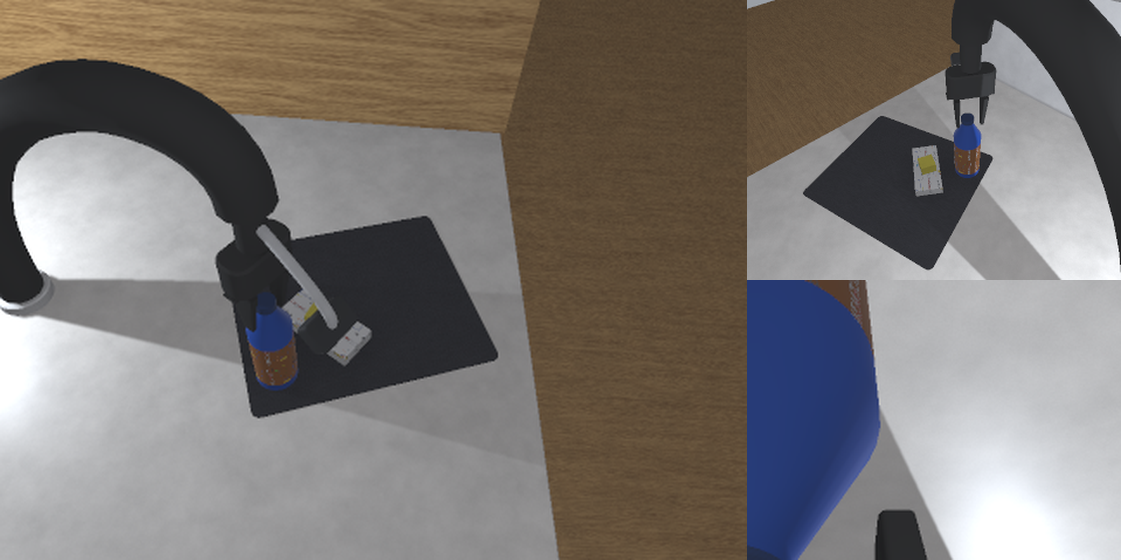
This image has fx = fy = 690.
Say the depth of pixel (1089, 338).
333 mm
Which is closest to the camera between pixel (1010, 463) and pixel (1079, 330)?
pixel (1079, 330)
ok so pixel (921, 473) and pixel (1060, 555), which one is further away from the camera in this shot
pixel (1060, 555)
From the camera's point of view, is pixel (981, 447) more than 200 mm away?
yep
